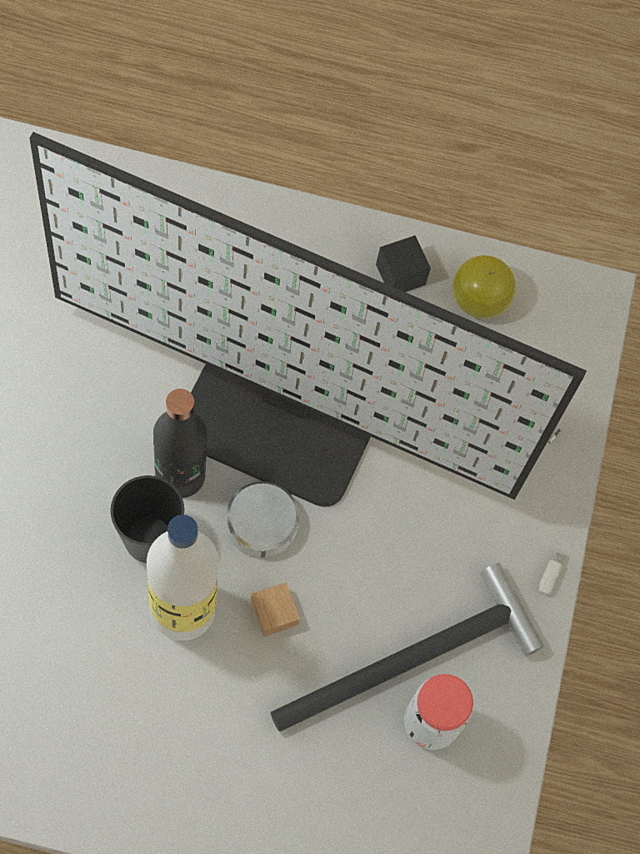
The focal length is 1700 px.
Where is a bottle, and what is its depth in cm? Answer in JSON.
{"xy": [182, 580], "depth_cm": 175.6}
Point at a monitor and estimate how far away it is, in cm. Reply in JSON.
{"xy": [294, 339], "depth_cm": 183.0}
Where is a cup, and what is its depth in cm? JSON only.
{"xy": [144, 512], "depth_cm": 198.0}
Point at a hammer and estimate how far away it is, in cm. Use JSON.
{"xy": [422, 651], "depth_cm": 193.8}
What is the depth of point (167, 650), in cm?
194.3
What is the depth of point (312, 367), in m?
1.873
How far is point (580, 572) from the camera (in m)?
2.014
